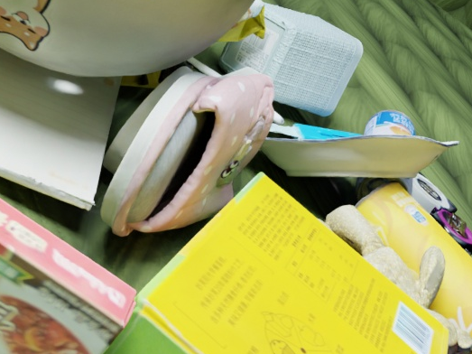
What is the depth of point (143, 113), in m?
0.537
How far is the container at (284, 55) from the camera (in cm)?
85.6
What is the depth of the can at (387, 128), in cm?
83.0
